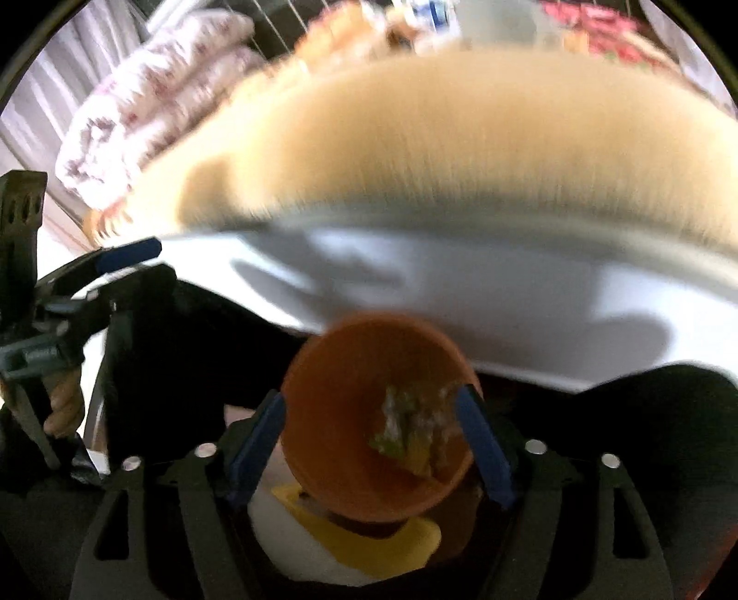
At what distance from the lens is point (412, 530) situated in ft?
1.236

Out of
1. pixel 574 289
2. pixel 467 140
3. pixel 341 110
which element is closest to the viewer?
pixel 467 140

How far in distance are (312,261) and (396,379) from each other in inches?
11.57

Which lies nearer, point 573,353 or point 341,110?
point 341,110

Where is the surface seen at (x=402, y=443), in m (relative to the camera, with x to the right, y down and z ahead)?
(0.054, 0.215, 0.466)

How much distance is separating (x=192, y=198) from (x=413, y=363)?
40.7 centimetres

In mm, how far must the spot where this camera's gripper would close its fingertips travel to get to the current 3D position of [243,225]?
161

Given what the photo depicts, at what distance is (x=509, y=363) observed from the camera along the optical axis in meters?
0.384

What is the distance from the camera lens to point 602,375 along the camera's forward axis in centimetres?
29.6

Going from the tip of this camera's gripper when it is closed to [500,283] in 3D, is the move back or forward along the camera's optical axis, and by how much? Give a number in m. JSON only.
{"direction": "forward", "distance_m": 0.088}

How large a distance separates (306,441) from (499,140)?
14.81 inches

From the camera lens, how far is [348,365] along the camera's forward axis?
426 millimetres

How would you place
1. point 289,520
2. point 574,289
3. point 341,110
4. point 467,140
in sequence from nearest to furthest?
point 467,140
point 341,110
point 574,289
point 289,520

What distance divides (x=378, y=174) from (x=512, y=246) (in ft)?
0.267

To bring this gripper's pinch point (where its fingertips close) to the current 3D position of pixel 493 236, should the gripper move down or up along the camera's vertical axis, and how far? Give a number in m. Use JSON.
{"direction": "up", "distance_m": 0.082}

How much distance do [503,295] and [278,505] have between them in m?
0.340

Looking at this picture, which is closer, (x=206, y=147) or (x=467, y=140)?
(x=467, y=140)

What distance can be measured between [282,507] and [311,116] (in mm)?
379

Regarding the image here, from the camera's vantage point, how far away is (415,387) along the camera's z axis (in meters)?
0.513

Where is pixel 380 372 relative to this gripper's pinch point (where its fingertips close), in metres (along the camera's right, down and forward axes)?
(0.014, 0.053, 0.361)

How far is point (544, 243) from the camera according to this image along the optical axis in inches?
4.92

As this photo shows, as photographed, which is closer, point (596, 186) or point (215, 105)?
point (596, 186)

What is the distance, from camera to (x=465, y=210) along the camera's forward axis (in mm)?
118

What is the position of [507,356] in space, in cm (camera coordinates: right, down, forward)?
(18.9, 5.0, 36.5)

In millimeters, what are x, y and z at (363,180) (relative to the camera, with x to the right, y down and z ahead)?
(-4, -66, 123)

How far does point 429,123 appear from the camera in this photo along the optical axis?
9.6 centimetres

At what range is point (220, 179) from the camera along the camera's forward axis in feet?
0.544
